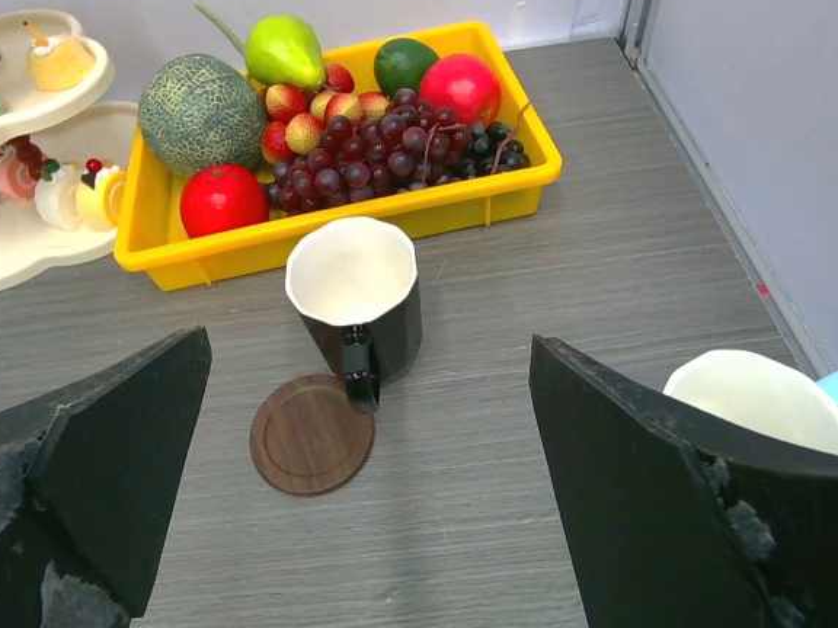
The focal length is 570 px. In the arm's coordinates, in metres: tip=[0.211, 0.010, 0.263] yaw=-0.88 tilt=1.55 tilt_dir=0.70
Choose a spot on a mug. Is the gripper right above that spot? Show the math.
Mug: pixel (352, 278)
Where the gripper would land: (438, 564)
Gap right in the image ≈ -0.041 m
Gap up in the image ≈ 0.156 m
Image right, in the arm's axes = (cos(yaw), sin(yaw)) = (cos(-0.88), sin(-0.88)) = (0.637, -0.771)
Image up, in the arm's axes = (-sin(yaw), cos(yaw)) = (0.771, 0.637)
Move = gap right × image right + gap up × image up = -0.041 × (0.637, -0.771) + 0.156 × (0.771, 0.637) = (0.094, 0.131) m
Target = tip + move = (0.211, 0.010) + (0.094, 0.131) = (0.305, 0.141) m
Distance to move = √(0.094² + 0.131²) = 0.161 m
Lined up (within 0.02 m)? 0.161 ≥ 0.02, so no
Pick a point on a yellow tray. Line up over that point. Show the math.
Yellow tray: pixel (252, 253)
Where the gripper would land: (438, 564)
Gap right in the image ≈ -0.139 m
Gap up in the image ≈ 0.235 m
Image right, in the arm's axes = (cos(yaw), sin(yaw)) = (cos(-0.88), sin(-0.88)) = (0.637, -0.771)
Image up, in the arm's axes = (-sin(yaw), cos(yaw)) = (0.771, 0.637)
Move = gap right × image right + gap up × image up = -0.139 × (0.637, -0.771) + 0.235 × (0.771, 0.637) = (0.093, 0.257) m
Target = tip + move = (0.211, 0.010) + (0.093, 0.257) = (0.304, 0.267) m
Distance to move = √(0.093² + 0.257²) = 0.273 m
Lined up before moving (within 0.02 m)? 0.273 ≥ 0.02, so no
